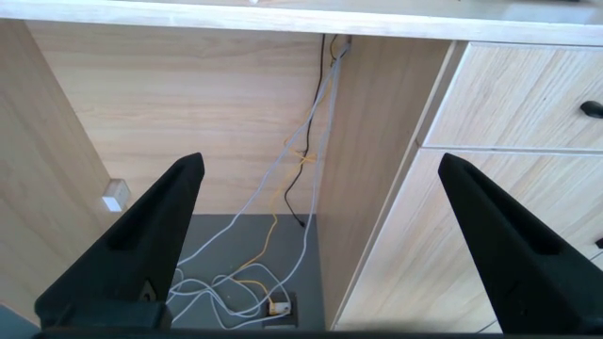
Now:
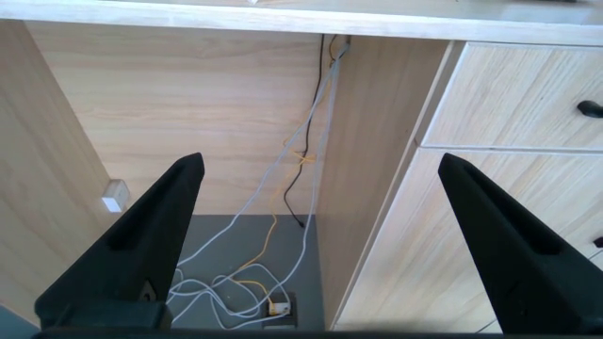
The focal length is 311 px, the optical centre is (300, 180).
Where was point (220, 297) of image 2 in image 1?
[220, 296]
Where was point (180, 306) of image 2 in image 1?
[180, 306]
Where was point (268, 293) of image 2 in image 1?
[269, 293]
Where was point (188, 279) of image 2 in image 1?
[189, 278]
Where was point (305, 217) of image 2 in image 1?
[306, 216]
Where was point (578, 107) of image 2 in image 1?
[582, 108]
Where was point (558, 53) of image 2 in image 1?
[561, 53]
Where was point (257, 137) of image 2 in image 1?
[258, 137]
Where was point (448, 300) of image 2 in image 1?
[448, 301]
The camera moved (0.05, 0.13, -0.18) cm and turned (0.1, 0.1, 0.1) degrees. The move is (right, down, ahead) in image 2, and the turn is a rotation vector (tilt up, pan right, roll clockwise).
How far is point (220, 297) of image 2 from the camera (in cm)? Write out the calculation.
Same point in image 1: (220, 296)
Lens distortion: small
Corrected for the turn = (220, 296) rotated by (-0.1, -0.1, -0.1) degrees = (220, 297)
Disparity in x = 220 - 220 = 0 px, too small to triangulate
Depth by eye ≈ 104.0 cm
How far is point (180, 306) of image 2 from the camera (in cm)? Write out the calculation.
Same point in image 1: (180, 306)
Lens distortion: small
Corrected for the turn = (180, 306) rotated by (-0.1, -0.1, -0.1) degrees = (180, 307)
Disparity in y = 307 - 306 = 1 px, too small to triangulate
Depth by eye ≈ 101.9 cm
